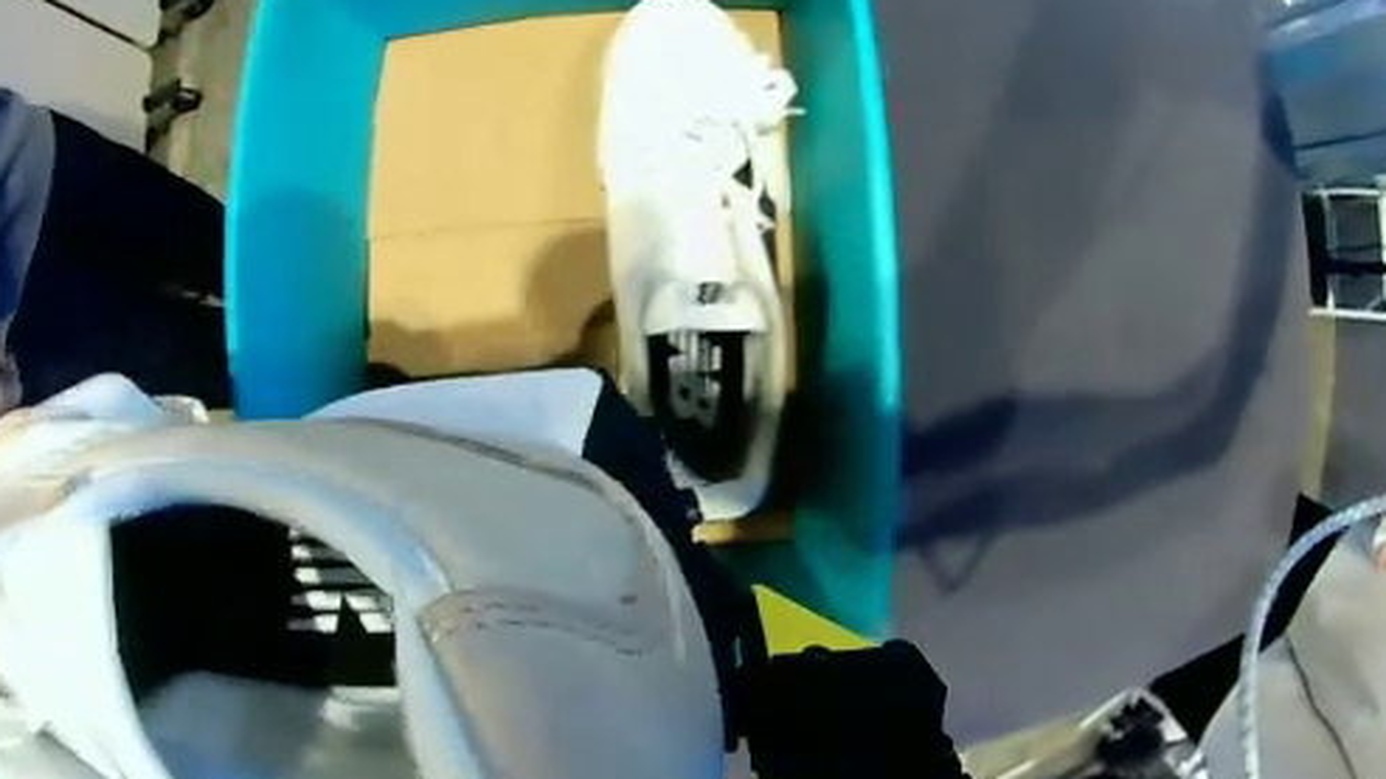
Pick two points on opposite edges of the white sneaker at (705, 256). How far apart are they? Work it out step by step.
True size ≈ 7.5 cm
Opposite edges: (611, 255), (774, 258)
Apparent size = √((774 − 611)² + (258 − 255)²) = 163 px
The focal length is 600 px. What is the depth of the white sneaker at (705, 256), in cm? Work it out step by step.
Depth = focal length × true size ÷ apparent size = 600 × 7.5 ÷ 163 = 27.6 cm
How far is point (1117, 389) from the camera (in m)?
0.40
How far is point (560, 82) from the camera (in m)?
0.35
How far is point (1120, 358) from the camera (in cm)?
39.5
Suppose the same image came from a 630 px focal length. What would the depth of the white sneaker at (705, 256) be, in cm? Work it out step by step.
Depth = focal length × true size ÷ apparent size = 630 × 7.5 ÷ 163 = 29.0 cm
